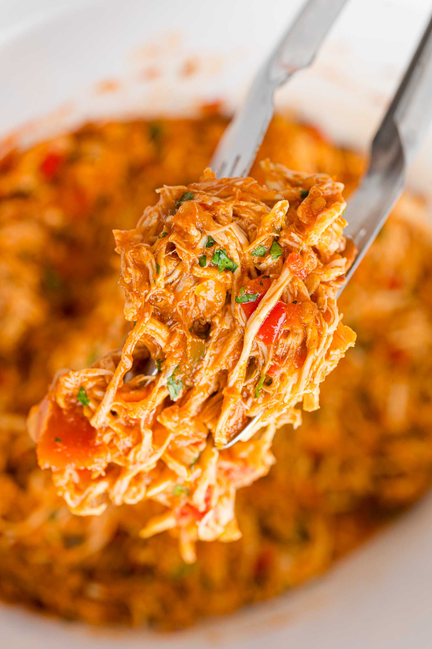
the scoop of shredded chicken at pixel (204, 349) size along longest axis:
10 cm
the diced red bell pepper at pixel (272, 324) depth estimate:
18 cm
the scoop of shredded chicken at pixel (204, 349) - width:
6 cm
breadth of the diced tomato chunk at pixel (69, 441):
2 cm
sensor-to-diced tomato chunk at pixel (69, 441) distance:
21 cm
